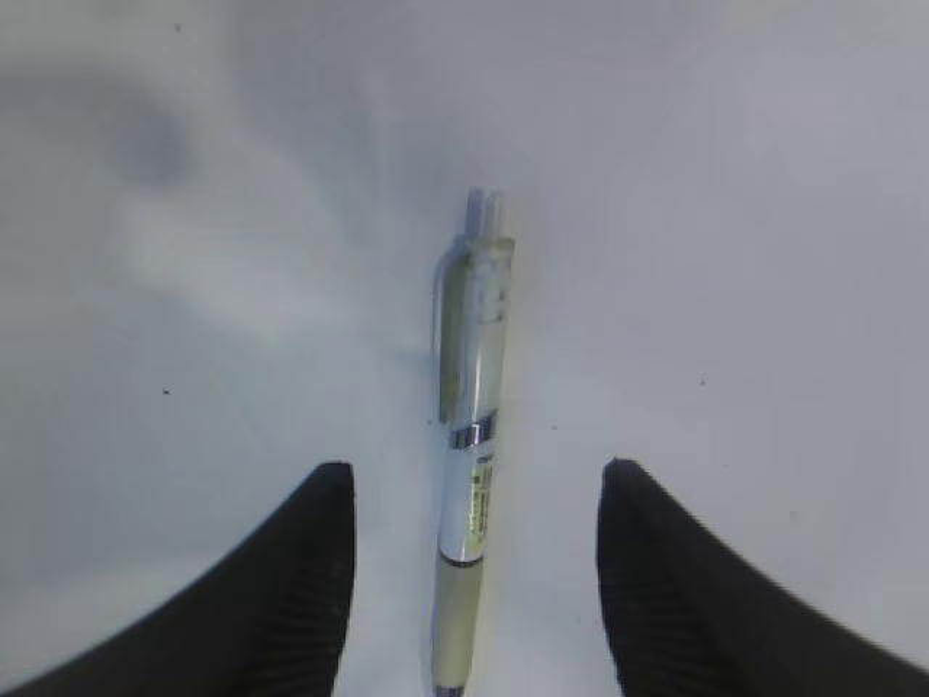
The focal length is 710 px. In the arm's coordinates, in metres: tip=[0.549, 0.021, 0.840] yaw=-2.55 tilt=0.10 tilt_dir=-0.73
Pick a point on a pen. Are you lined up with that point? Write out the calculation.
Pen: at (471, 452)
Where the gripper would land: (481, 398)
Error right in the picture ≈ -0.002 m
Error up in the picture ≈ -0.014 m
Picture right, in the arm's axes = (cos(yaw), sin(yaw)) = (cos(-2.55), sin(-2.55)) = (-0.830, -0.558)
Picture up, in the arm's axes = (-sin(yaw), cos(yaw)) = (0.558, -0.830)
Move = error right * picture right + error up * picture up = -0.002 * (-0.830, -0.558) + (-0.014) * (0.558, -0.830) = (-0.006, 0.013) m
New position = tip + move = (0.549, 0.021) + (-0.006, 0.013) = (0.543, 0.034) m
Length of the move = sqrt((-0.006)^2 + 0.013^2) = 0.014 m
Lined up (within 0.02 m)? 0.014 < 0.02, so yes
